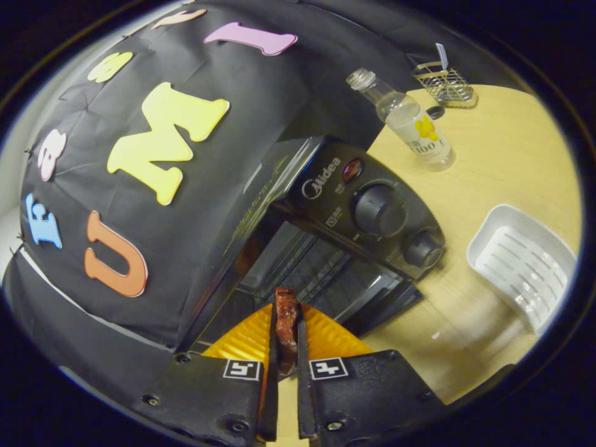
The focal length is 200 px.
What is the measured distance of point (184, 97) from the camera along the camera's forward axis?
37.6 centimetres

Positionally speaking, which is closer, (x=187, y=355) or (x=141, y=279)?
(x=187, y=355)

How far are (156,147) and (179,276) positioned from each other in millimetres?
454

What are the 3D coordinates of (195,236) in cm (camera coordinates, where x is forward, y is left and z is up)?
(50.1, 28.6, -4.1)

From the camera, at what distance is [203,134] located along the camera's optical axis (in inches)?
16.93

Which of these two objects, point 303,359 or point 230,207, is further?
point 230,207

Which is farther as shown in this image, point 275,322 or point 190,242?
point 190,242

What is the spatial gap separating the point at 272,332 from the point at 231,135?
50.6 centimetres

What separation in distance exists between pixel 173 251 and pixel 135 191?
23.9cm

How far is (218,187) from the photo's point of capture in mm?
483

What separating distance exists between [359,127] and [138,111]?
2.228 ft

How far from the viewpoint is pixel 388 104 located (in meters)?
0.197

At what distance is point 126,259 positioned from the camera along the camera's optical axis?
1.531ft

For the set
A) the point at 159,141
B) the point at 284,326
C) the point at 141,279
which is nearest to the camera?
the point at 284,326

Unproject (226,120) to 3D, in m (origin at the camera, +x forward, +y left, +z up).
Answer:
(0.429, 0.179, 0.309)

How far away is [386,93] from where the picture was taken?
0.179 m

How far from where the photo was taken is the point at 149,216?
0.451 meters

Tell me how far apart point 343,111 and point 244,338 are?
0.602 m

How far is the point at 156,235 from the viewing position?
0.469 m

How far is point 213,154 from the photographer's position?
1.487ft

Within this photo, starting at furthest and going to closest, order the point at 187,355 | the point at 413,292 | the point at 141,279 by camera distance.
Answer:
1. the point at 141,279
2. the point at 413,292
3. the point at 187,355

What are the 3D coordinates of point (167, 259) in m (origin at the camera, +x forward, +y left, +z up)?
(0.499, 0.397, -0.122)

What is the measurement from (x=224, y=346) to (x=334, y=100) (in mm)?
619
